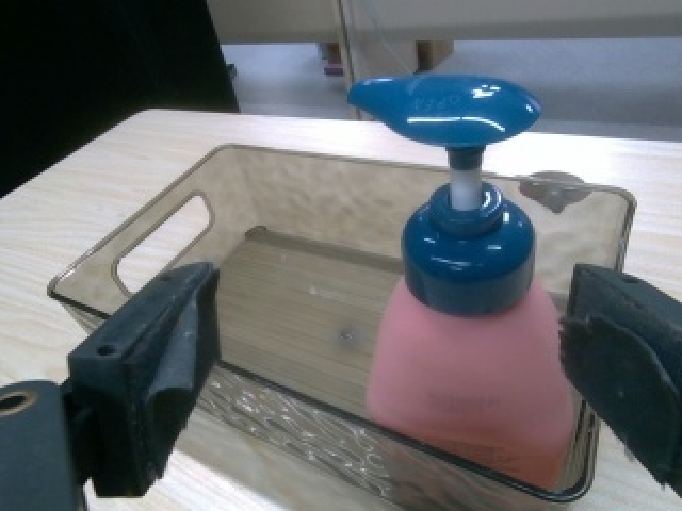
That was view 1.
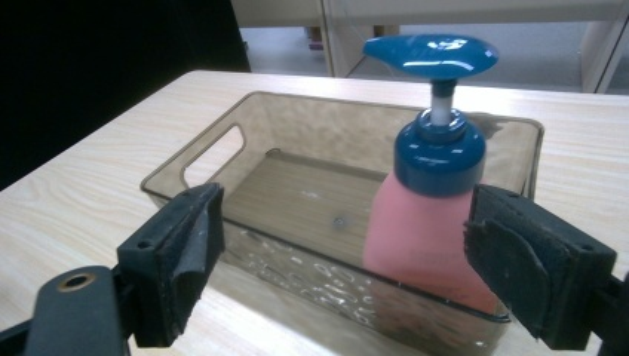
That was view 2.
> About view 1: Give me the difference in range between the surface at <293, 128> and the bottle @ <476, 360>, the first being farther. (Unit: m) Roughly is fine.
0.38 meters
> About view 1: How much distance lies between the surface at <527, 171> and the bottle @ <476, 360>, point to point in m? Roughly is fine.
0.28 meters
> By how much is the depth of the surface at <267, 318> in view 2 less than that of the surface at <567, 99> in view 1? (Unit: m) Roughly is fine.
1.44 meters
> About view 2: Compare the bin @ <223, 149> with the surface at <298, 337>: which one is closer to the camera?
the surface at <298, 337>
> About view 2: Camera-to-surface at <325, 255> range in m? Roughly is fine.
0.17 meters
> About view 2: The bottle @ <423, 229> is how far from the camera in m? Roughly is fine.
0.14 meters
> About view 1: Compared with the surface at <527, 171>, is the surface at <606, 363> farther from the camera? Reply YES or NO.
NO
